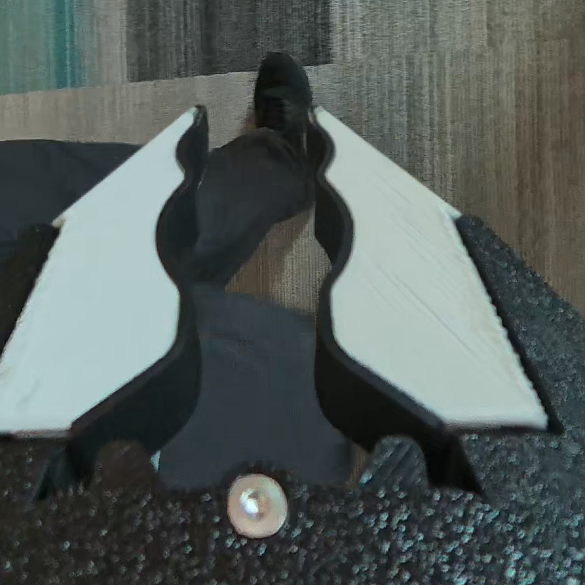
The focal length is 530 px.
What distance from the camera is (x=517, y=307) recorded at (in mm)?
83

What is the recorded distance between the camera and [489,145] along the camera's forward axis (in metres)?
0.854

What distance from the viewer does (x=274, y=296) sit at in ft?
3.457

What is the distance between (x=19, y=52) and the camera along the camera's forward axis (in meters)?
1.128

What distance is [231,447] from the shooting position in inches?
12.26

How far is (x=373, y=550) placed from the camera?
5.6cm

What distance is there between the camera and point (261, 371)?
34.7cm

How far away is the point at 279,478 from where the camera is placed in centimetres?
6.4

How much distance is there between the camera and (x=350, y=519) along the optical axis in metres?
0.058
